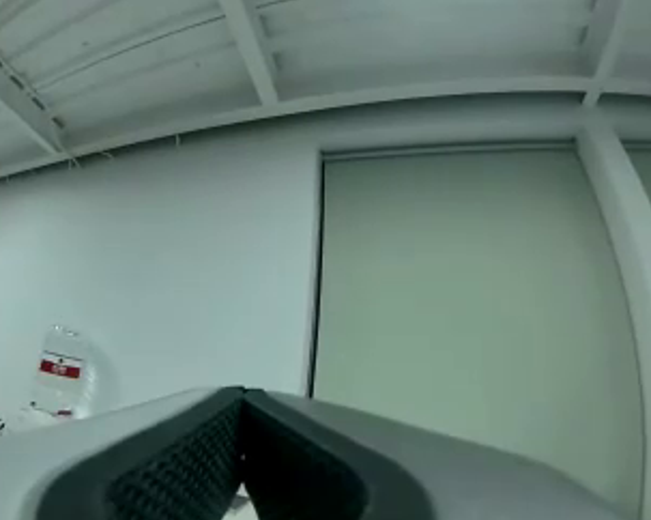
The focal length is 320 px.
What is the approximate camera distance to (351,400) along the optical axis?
4.453 ft

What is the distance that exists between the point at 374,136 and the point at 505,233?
33.93 inches

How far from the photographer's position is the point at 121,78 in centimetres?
163.1

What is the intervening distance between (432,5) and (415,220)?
108.3 centimetres

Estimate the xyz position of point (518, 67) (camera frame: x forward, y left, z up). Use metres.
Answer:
(1.593, -1.122, 1.018)

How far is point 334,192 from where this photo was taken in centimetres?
180.9

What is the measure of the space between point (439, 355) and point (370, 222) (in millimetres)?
717

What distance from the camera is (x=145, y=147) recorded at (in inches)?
80.12

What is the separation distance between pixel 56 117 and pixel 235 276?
6.718ft

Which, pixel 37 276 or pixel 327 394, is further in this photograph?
pixel 37 276

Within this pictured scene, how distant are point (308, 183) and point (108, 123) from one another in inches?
65.93

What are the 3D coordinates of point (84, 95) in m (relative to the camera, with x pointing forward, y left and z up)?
(1.705, 1.642, 1.169)

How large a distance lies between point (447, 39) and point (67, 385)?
2.628 metres

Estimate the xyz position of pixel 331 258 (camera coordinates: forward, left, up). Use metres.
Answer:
(1.643, -0.033, 0.005)

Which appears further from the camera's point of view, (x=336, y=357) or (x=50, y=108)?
(x=50, y=108)

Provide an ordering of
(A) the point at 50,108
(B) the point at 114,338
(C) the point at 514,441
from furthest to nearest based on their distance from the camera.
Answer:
(A) the point at 50,108 > (B) the point at 114,338 > (C) the point at 514,441

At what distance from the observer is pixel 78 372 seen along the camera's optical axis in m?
1.251

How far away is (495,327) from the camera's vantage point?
4.673 feet

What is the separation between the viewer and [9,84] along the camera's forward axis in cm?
143.1

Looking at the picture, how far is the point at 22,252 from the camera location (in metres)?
1.802

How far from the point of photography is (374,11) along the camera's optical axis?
4.603 feet

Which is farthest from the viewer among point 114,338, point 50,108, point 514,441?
point 50,108
